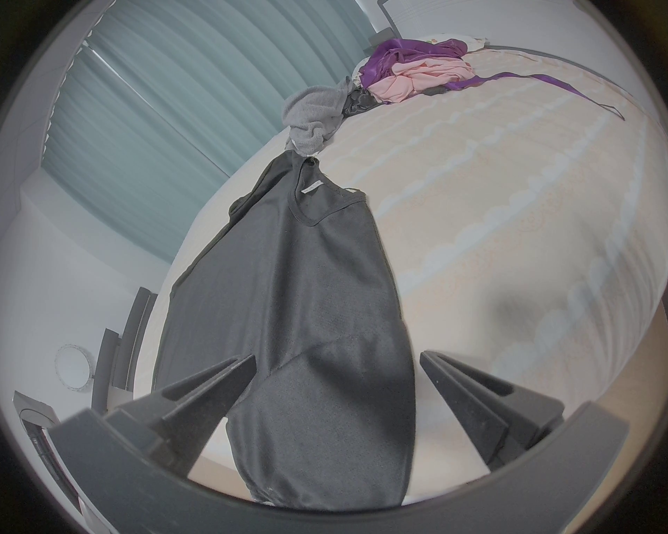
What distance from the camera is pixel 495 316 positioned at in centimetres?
7.8

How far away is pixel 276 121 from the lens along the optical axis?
45.79 inches

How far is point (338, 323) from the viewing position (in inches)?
4.93

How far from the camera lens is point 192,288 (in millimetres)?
363

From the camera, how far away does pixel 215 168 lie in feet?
4.301

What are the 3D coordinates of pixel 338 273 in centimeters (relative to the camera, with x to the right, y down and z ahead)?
(0.4, 0.5, 15.2)

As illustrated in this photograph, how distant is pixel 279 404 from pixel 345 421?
0.054 m

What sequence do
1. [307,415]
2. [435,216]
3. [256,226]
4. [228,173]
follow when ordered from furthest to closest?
[228,173] > [256,226] > [435,216] > [307,415]

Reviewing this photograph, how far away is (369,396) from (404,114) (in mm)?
387

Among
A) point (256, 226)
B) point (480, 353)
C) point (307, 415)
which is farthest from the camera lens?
point (256, 226)

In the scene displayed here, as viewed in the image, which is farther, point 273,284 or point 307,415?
point 273,284

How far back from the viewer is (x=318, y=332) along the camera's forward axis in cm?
13.0

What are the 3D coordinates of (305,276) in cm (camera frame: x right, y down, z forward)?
(-2.7, 0.9, 17.0)

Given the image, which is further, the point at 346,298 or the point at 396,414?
the point at 346,298

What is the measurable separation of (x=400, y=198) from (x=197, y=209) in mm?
2094

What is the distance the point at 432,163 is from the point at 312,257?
6.27 inches

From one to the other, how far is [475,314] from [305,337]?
0.117 metres

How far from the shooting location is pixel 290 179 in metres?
0.321

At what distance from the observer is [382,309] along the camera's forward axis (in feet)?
0.371

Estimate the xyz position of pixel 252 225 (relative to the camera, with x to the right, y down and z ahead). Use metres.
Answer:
(-0.148, -0.076, 0.310)

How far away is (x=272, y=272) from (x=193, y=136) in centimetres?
176.8

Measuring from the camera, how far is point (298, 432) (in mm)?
97

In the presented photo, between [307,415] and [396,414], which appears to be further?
[307,415]
